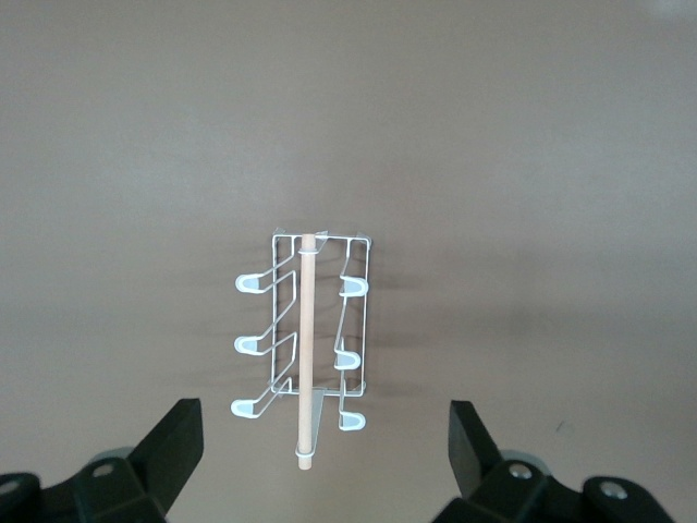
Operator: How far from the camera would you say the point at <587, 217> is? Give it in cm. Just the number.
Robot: 57.9
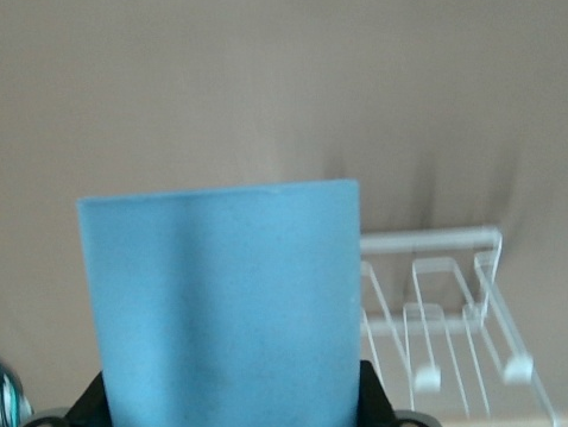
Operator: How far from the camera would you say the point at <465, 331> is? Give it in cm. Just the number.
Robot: 56.9
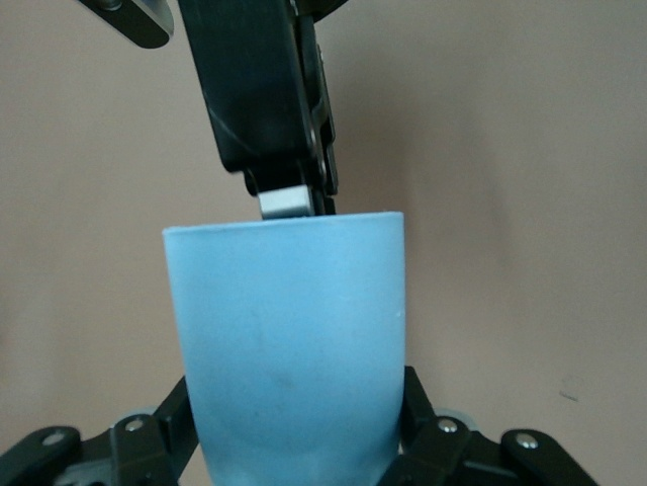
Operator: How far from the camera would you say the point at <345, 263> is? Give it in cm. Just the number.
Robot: 10.4
